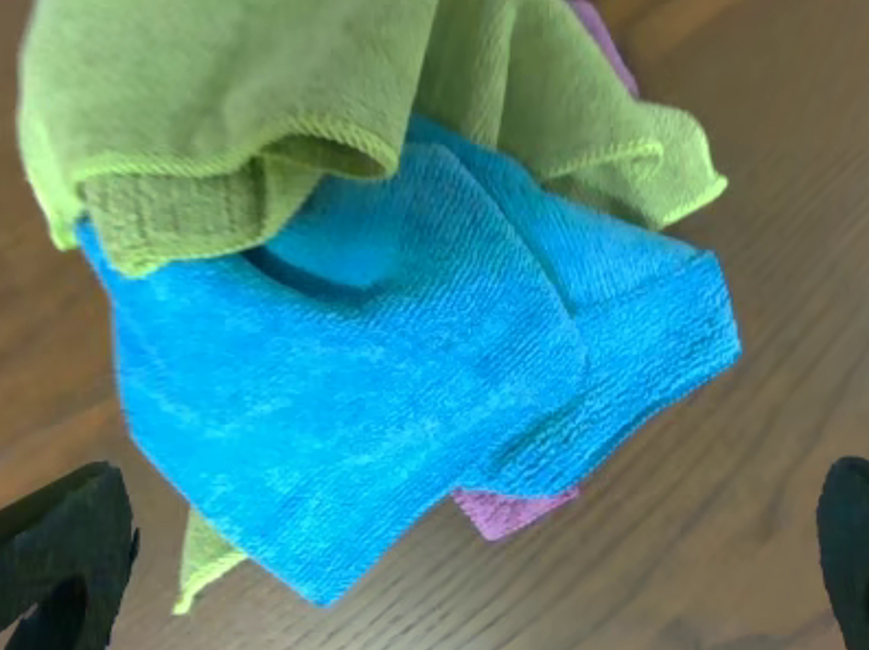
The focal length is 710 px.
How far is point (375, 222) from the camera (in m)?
0.195
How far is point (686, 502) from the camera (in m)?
0.273
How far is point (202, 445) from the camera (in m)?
0.218
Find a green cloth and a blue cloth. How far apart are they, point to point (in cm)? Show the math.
Green cloth: pixel (268, 5), depth ≈ 20.0 cm
Blue cloth: pixel (399, 357), depth ≈ 19.8 cm
Difference in the image plane ≈ 10.6 cm
Depth difference = 20.0 - 19.8 = 0.2 cm
Total distance = √(difference in the image plane² + depth difference²) = √(10.6² + 0.2²) = 10.6 cm
